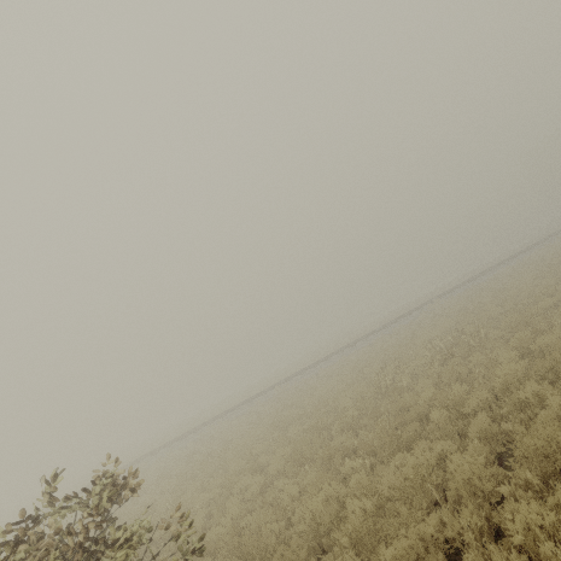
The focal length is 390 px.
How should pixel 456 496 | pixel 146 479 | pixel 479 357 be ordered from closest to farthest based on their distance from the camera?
pixel 456 496 < pixel 479 357 < pixel 146 479

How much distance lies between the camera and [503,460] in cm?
603

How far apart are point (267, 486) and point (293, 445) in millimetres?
1505

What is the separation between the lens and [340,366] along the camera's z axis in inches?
953

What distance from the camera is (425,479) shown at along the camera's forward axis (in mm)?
5759

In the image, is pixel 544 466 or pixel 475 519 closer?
pixel 475 519

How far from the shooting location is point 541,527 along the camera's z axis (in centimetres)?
408

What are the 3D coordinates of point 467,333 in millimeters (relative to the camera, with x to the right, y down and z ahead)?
(6796, 1944, 13388)

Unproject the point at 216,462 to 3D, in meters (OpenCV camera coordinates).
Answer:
(-2.51, 7.41, 15.90)

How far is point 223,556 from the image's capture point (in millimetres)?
7454

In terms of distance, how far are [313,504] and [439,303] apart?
25743 millimetres

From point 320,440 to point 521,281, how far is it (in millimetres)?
15538

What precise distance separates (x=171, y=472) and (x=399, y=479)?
1446 cm

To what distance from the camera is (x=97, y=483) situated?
5566 mm

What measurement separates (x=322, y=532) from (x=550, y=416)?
4073mm

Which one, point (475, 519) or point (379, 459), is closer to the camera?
point (475, 519)

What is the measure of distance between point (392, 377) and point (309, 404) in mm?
4758

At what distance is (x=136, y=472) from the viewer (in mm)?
5805

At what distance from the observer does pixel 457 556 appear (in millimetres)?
4630

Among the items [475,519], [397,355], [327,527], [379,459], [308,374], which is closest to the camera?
[475,519]

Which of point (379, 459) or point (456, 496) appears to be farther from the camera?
point (379, 459)
